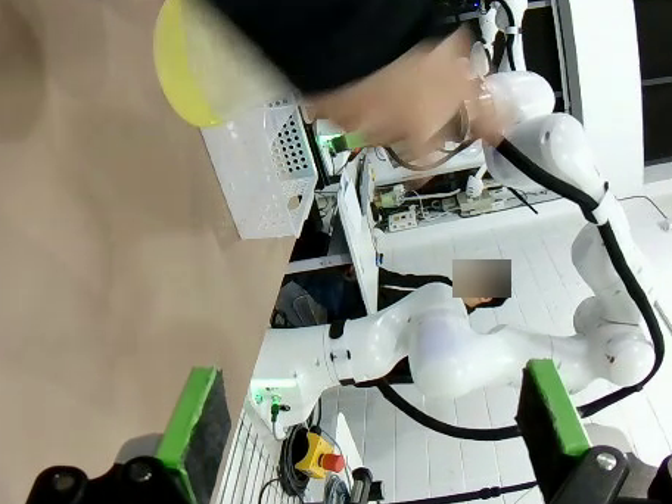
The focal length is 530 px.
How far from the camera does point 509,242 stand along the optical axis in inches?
181.52

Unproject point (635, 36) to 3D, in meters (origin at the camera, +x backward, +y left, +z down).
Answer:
(-3.745, -2.516, -1.815)

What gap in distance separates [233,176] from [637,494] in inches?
22.69

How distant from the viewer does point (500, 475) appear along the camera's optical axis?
2772 millimetres

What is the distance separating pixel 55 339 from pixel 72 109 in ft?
0.561

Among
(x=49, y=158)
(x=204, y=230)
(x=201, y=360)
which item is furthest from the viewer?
(x=204, y=230)

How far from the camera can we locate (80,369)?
1.066 ft

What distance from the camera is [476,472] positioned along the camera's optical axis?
9.299 feet

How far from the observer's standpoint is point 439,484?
9.347 ft

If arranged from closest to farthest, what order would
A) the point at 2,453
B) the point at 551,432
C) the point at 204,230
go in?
the point at 551,432, the point at 2,453, the point at 204,230

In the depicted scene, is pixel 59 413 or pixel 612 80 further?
pixel 612 80

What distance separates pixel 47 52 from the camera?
0.333 metres

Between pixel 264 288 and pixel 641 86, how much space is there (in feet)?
15.182

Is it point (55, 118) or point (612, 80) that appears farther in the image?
point (612, 80)

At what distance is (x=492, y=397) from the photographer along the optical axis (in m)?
3.215

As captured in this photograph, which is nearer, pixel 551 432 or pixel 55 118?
pixel 551 432

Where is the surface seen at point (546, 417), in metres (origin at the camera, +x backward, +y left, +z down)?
(-0.113, -0.048, 0.039)

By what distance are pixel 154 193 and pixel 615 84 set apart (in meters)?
4.563

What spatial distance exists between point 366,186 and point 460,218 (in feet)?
8.988

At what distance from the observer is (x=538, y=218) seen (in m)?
4.808

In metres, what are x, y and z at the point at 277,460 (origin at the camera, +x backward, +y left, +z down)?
(-0.960, 0.114, 0.396)

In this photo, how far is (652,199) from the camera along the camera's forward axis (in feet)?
14.034

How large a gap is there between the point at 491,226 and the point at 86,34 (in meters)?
4.815
